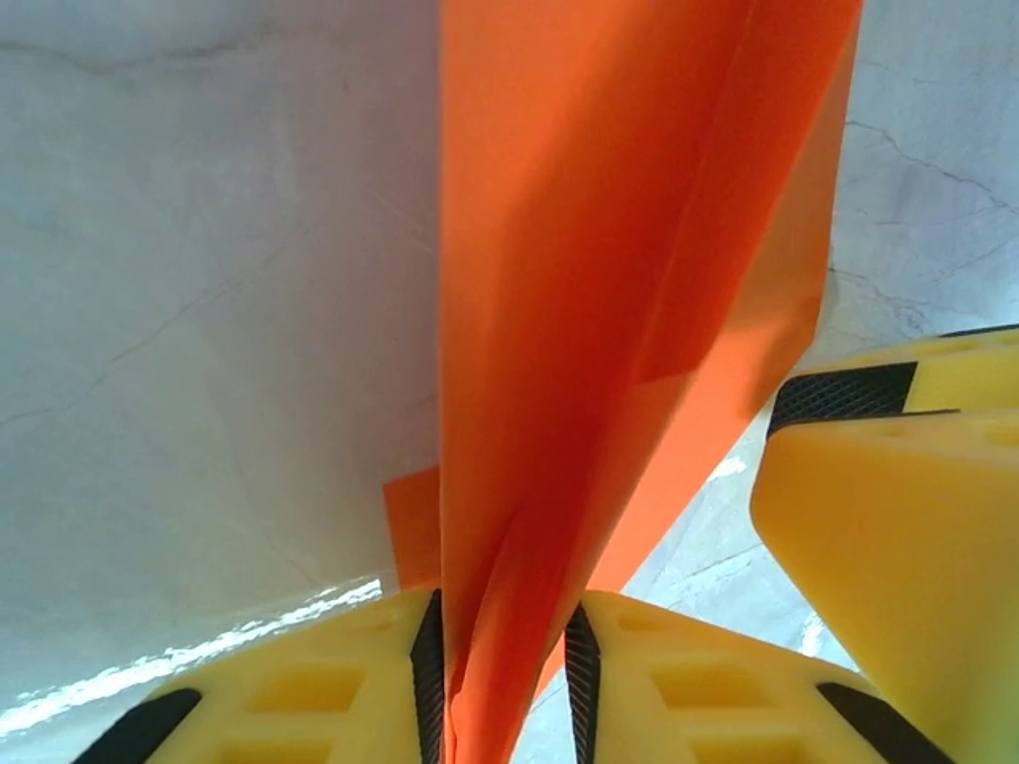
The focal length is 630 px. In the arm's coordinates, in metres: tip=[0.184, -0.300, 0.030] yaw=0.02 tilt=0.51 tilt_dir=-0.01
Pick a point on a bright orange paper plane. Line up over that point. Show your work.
Bright orange paper plane: at (621, 239)
Spot straight below the gripper: (490, 598)
Error right in the picture ≈ 0.024 m
Error up in the picture ≈ 0.052 m
Picture right, in the arm's axes = (cos(yaw), sin(yaw)) = (cos(0.02), sin(0.02)) = (1.000, 0.020)
Picture up, in the arm's axes = (-sin(yaw), cos(yaw)) = (-0.020, 1.000)
Move = error right · picture right + error up · picture up = 0.024 · (1.000, 0.020) + 0.052 · (-0.020, 1.000) = (0.023, 0.052) m
New position = tip + move = (0.184, -0.300) + (0.023, 0.052) = (0.207, -0.248) m
Distance to move = √(0.023² + 0.052²) = 0.057 m
Lined up before the move (within 0.02 m)? 0.057 ≥ 0.02, so no
